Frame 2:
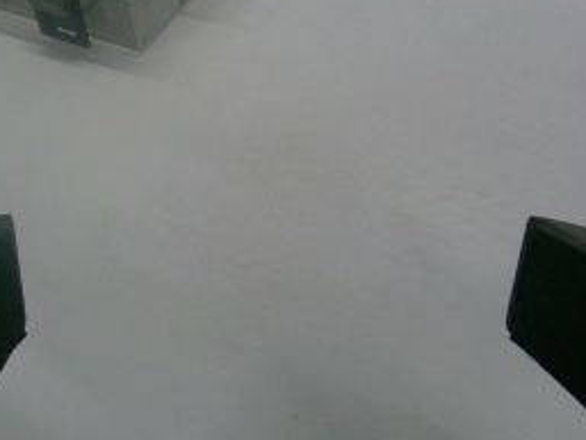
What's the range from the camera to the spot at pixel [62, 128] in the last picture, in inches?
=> Relative to the camera, the spot at pixel [62, 128] in the last picture sits at a depth of 8 in.
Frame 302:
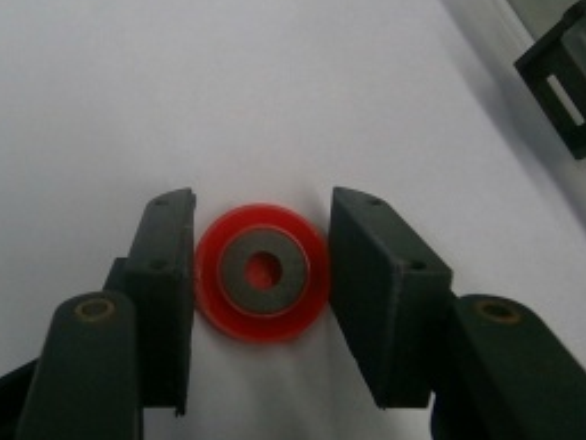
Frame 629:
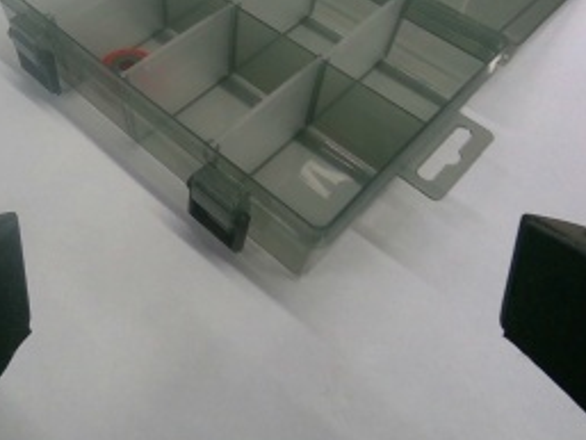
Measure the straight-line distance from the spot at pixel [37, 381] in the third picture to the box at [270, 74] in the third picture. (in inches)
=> The segment joining the spot at pixel [37, 381] in the third picture and the box at [270, 74] in the third picture has a length of 6 in.
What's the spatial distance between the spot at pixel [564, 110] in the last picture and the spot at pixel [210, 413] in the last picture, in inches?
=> As the crow flies, the spot at pixel [564, 110] in the last picture to the spot at pixel [210, 413] in the last picture is 9 in.
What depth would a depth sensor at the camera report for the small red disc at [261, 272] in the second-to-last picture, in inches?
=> Relative to the camera, the small red disc at [261, 272] in the second-to-last picture sits at a depth of 4 in.
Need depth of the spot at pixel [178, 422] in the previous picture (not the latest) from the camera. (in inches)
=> In camera coordinates, the spot at pixel [178, 422] in the previous picture (not the latest) has a depth of 4 in.
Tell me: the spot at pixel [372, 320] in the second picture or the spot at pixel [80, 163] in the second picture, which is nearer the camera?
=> Of the two, the spot at pixel [372, 320] in the second picture and the spot at pixel [80, 163] in the second picture, the one nearest the camera is the spot at pixel [372, 320] in the second picture.
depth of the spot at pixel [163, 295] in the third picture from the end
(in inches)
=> From the lens, the spot at pixel [163, 295] in the third picture from the end is about 6 in away.
